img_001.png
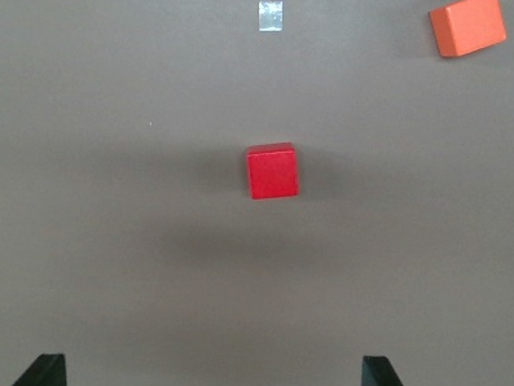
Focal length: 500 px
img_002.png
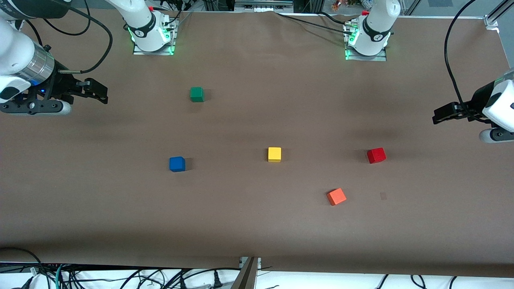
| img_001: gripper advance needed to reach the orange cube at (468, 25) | 32.9 centimeters. |
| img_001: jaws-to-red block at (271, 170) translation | 3.4 centimeters right, then 3.9 centimeters up, then 35.7 centimeters forward. |
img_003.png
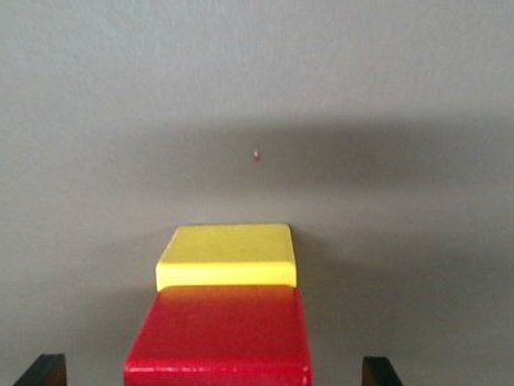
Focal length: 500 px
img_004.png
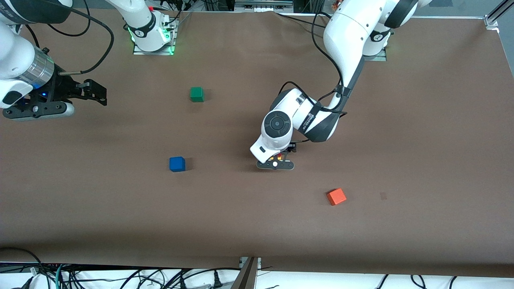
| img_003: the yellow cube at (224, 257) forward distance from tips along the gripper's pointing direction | 2.5 centimeters. |
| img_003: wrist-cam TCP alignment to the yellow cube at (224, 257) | 0.2 centimeters right, then 3.1 centimeters up. |
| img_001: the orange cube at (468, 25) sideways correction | 22.1 centimeters right. |
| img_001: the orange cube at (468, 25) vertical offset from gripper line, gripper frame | 18.0 centimeters up. |
